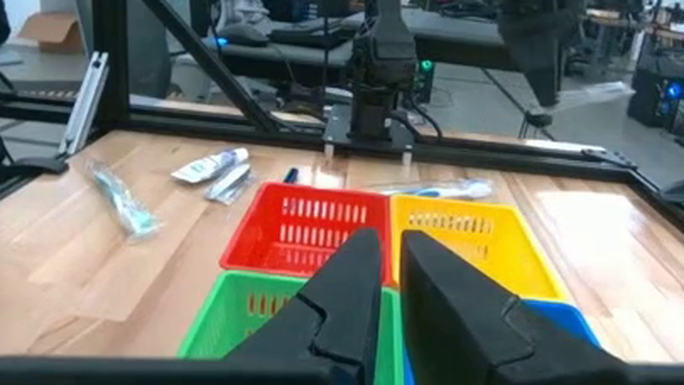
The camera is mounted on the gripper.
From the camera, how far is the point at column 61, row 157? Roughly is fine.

I'd say 0.65 m.

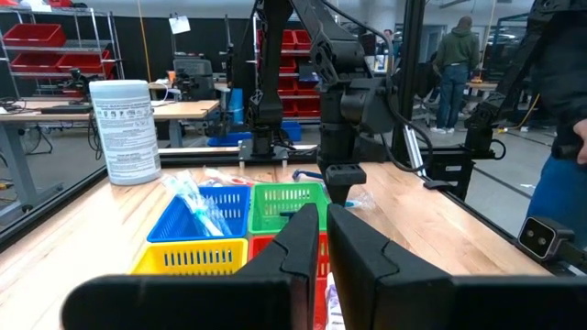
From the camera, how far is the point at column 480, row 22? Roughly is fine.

I'd say 4.17 m.

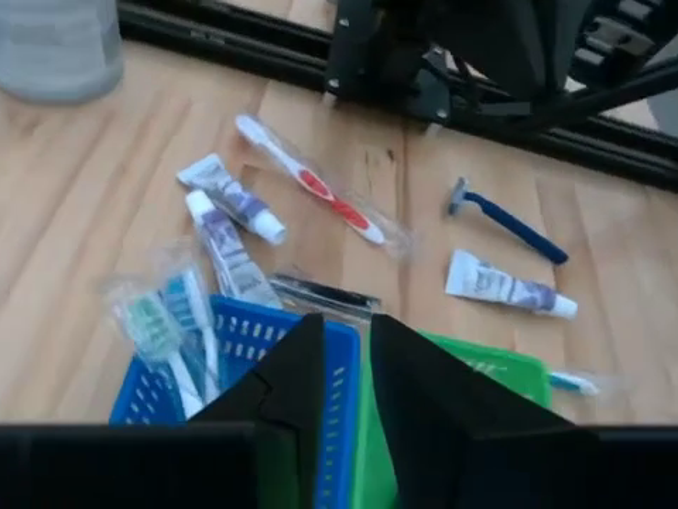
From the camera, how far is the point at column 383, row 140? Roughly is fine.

I'd say 0.44 m.

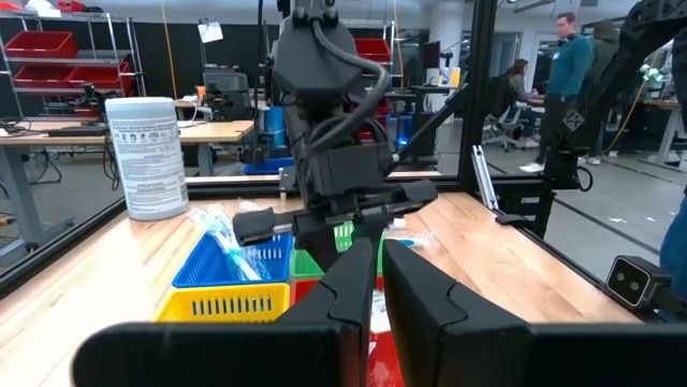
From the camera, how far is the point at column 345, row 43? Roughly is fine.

I'd say 0.26 m.

